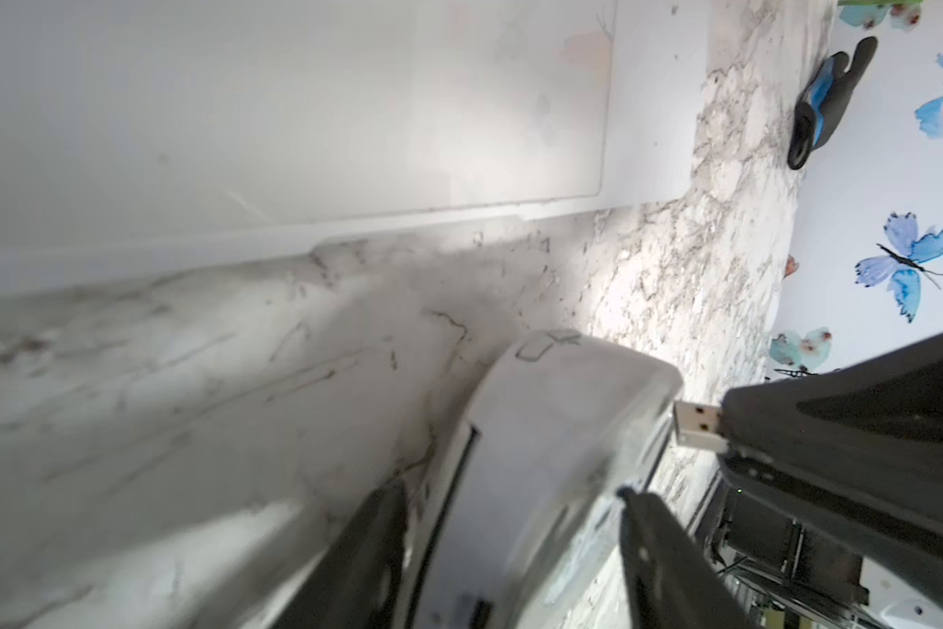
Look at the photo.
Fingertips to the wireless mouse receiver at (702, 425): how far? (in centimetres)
4.3 cm
